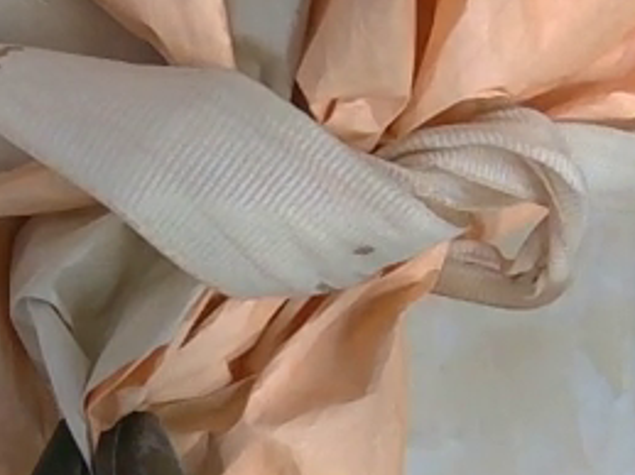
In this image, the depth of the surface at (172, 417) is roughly 5.6 in.
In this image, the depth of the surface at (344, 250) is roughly 5.1 in.
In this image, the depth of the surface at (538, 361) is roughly 8.5 in.
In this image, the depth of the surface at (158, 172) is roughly 4.9 in.
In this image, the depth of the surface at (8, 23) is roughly 6.0 in.
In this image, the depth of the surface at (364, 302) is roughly 5.8 in.
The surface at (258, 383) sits 5.6 in from the camera.
